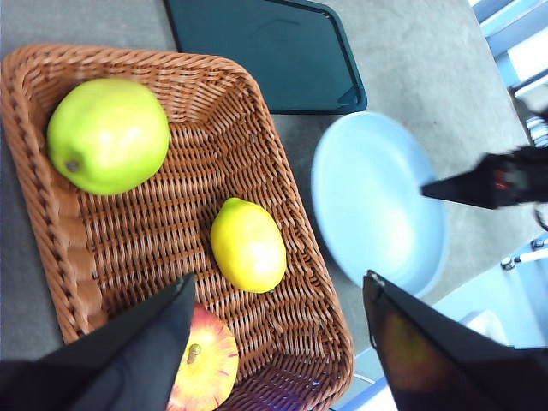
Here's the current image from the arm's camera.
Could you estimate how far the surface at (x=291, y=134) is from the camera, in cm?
The depth is 44.7 centimetres.
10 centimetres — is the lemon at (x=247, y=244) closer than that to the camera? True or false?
false
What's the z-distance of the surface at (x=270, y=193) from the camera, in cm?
Approximately 34.3 centimetres.
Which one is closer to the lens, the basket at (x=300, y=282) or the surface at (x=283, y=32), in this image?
The basket at (x=300, y=282) is closest.
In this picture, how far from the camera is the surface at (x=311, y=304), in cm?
33.0 centimetres from the camera.
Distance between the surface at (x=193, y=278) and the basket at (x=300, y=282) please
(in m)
Around 0.211 metres, point to point.
